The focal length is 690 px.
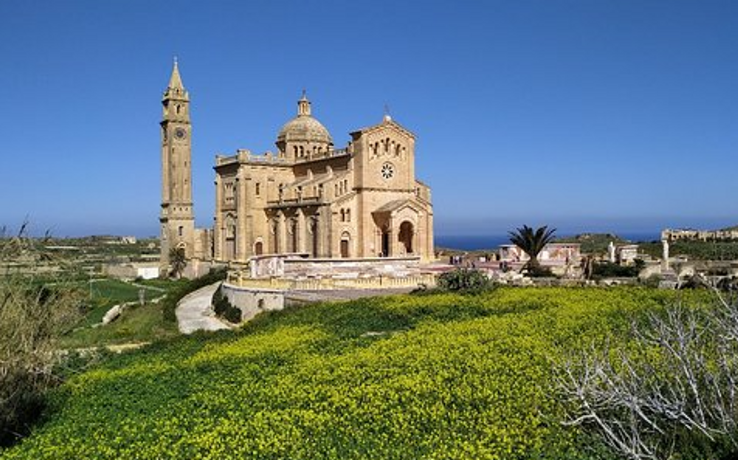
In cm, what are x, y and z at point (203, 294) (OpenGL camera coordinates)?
(-1095, -427, -4553)

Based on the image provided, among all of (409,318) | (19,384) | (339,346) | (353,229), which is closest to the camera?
(19,384)

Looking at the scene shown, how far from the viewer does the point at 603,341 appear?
1648cm

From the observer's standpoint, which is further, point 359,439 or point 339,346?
point 339,346

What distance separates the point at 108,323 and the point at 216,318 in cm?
850

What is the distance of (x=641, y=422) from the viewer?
413 inches

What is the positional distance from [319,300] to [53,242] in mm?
14926

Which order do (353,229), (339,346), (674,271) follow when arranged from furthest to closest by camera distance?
(353,229), (674,271), (339,346)

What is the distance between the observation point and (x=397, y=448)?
36.0ft

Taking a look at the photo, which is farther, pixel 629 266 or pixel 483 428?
pixel 629 266

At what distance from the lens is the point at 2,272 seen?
47.5ft

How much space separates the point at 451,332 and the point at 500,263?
26360 mm

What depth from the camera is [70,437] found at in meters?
13.0

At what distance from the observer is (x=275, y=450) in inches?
436

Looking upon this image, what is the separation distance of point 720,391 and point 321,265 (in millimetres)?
29465

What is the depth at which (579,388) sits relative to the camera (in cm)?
896

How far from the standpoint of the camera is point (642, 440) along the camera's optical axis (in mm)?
9961

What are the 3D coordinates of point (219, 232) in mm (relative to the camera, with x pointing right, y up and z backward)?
(-13259, -256, -61250)

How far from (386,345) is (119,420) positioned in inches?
270

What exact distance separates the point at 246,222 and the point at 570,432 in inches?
1908

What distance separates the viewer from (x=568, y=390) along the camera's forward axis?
9.88 m

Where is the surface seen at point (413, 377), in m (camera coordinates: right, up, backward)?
(0.90, -3.03, -14.17)

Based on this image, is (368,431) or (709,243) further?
(709,243)
